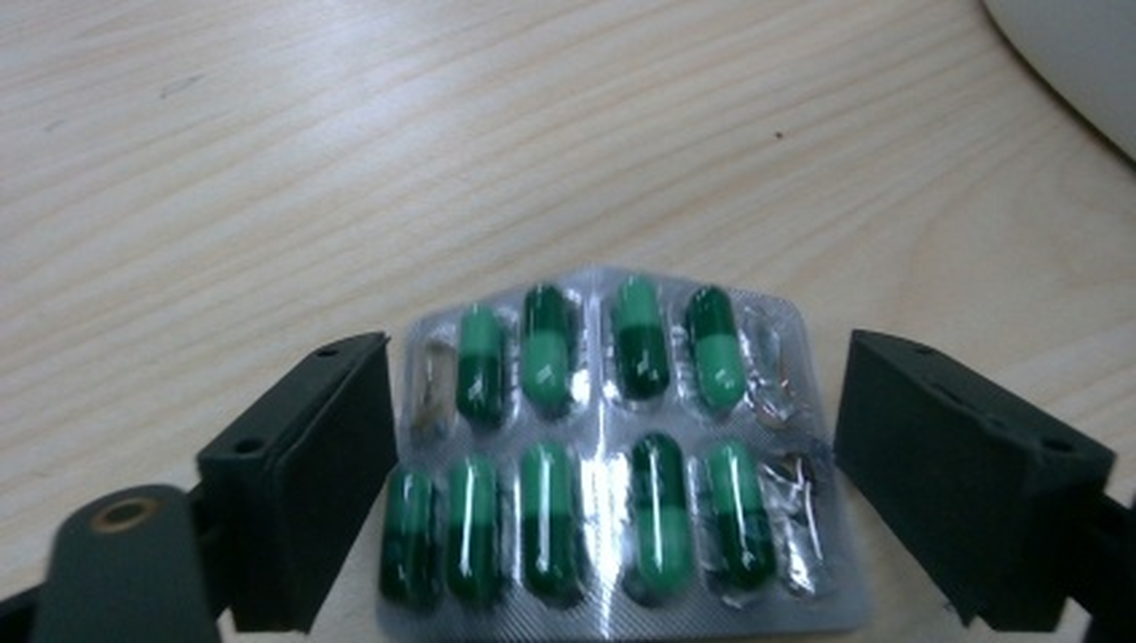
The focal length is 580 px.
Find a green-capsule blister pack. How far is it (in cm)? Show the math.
Pixel: (612, 510)
Edges: (400, 454), (829, 454)
Apparent size = 829 - 400 = 429 px
Real size: about 6.5 cm
Depth = focal length * real size / apparent size = 580 * 6.5 / 429 = 8.8 cm
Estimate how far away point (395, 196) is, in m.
0.136
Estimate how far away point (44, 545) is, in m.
0.103
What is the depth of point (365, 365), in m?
0.081
